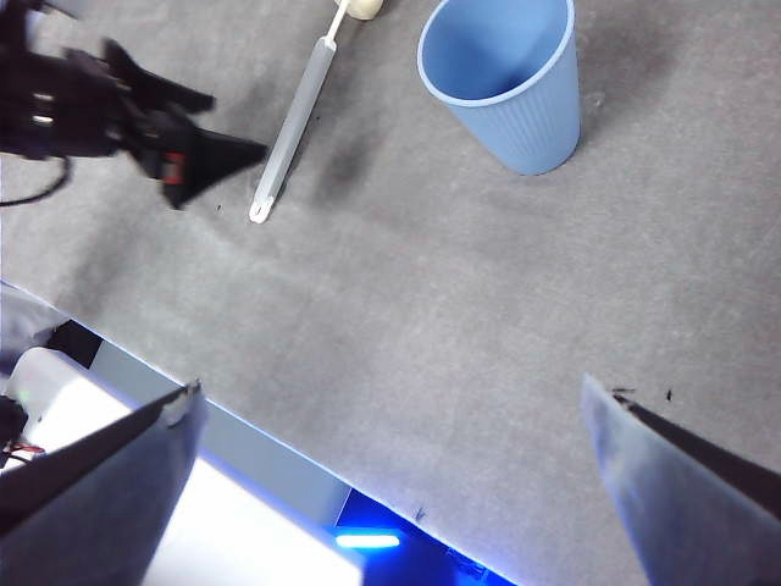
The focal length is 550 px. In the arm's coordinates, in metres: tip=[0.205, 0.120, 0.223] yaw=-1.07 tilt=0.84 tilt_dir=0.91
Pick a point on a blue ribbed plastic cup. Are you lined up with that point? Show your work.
Blue ribbed plastic cup: at (497, 60)
Going straight down, the gripper lands at: (550, 467)
Offset right in the image ≈ 0.000 m
Offset up in the image ≈ 0.240 m
Image right, in the arm's axes = (cos(yaw), sin(yaw)) = (cos(-1.07), sin(-1.07)) = (0.480, -0.877)
Image up, in the arm's axes = (-sin(yaw), cos(yaw)) = (0.877, 0.480)
Move = offset right * image right + offset up * image up = 0.000 * (0.480, -0.877) + 0.240 * (0.877, 0.480) = (0.210, 0.115) m
Goal = tip + move = (0.205, 0.120) + (0.210, 0.115) = (0.415, 0.235) m
Distance to move = sqrt(0.210^2 + 0.115^2) = 0.239 m
Lined up (within 0.02 m)? 0.239 >= 0.02, so no
